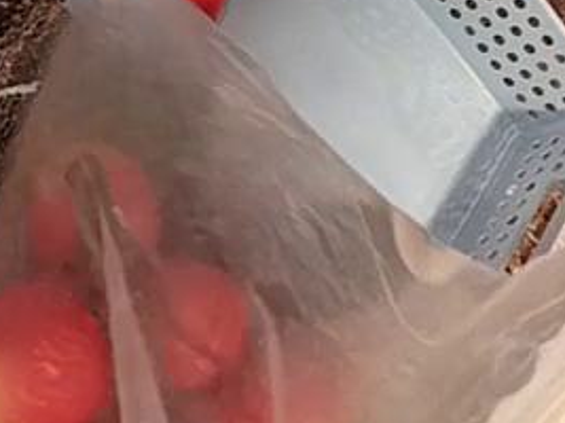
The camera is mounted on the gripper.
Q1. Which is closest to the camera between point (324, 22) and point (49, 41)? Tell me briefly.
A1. Point (49, 41) sits closer.

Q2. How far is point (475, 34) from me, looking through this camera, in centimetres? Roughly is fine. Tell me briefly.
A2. I'd say 46cm.

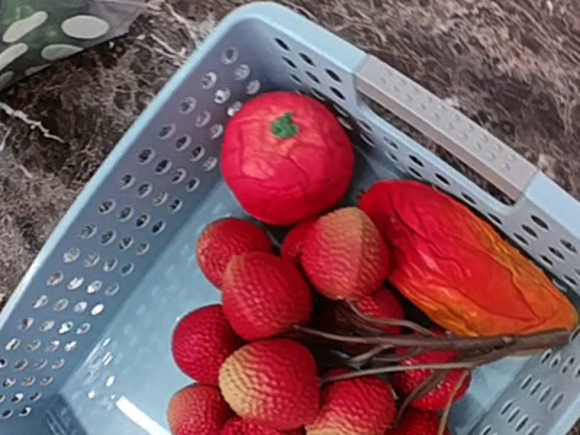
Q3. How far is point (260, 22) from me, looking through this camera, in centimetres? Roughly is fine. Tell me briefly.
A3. I'd say 20cm.

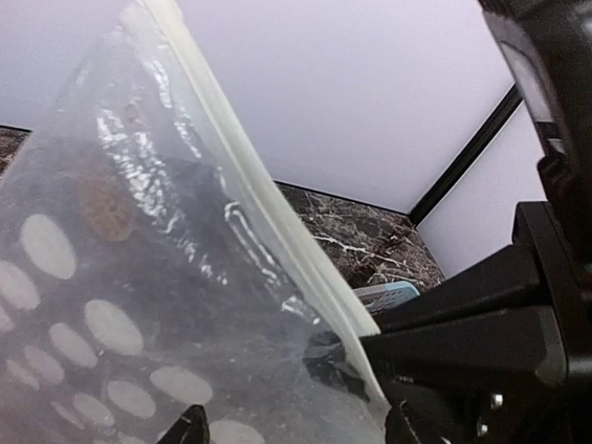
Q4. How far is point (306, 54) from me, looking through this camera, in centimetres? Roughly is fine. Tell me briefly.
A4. I'd say 55cm.

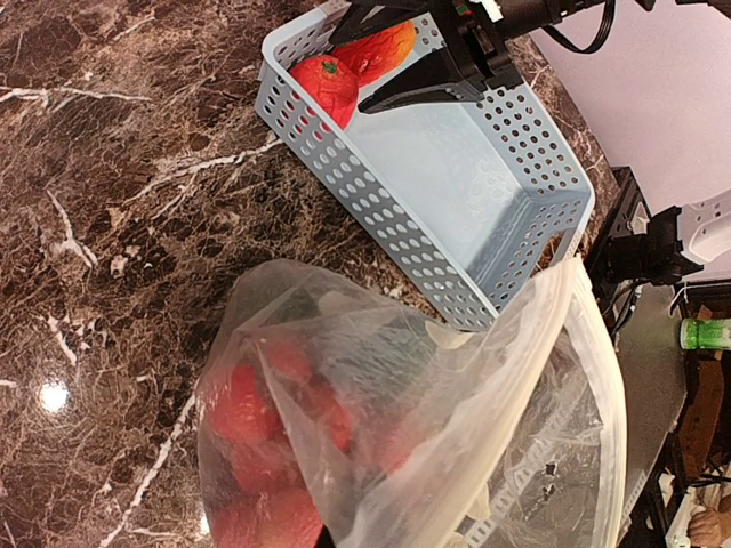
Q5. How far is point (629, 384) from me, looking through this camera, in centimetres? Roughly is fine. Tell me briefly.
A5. I'd say 51cm.

